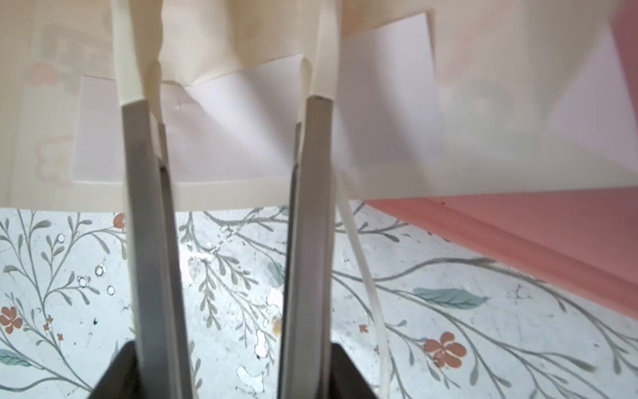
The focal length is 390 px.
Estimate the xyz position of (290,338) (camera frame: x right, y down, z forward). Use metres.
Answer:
(-0.007, 0.026, 0.083)

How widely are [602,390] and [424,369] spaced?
0.07 metres

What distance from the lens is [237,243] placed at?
0.629 feet

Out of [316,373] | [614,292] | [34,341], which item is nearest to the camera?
[316,373]

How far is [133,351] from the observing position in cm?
8.4

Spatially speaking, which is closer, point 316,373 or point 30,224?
point 316,373

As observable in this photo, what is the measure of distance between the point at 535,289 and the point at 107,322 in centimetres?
20.4

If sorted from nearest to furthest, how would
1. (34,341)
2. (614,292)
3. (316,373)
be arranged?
(316,373)
(614,292)
(34,341)

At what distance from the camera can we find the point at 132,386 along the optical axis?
7.9 centimetres

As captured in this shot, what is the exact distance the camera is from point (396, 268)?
18.9cm

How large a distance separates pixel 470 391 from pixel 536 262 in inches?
2.33

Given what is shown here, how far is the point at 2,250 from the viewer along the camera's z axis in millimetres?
201

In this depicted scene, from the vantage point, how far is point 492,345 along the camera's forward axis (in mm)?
191

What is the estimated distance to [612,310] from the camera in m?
0.18

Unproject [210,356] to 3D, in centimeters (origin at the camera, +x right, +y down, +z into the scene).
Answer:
(-5.7, 7.4, 20.1)

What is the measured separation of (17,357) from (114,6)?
0.22 m

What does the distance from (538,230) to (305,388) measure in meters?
0.14

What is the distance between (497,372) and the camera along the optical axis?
19.3 cm

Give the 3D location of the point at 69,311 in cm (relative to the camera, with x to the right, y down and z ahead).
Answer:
(-14.2, 6.0, 20.3)

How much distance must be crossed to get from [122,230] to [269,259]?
0.08 m

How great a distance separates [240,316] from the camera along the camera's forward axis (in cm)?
19.6

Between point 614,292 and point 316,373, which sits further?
point 614,292

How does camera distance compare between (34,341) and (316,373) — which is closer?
(316,373)
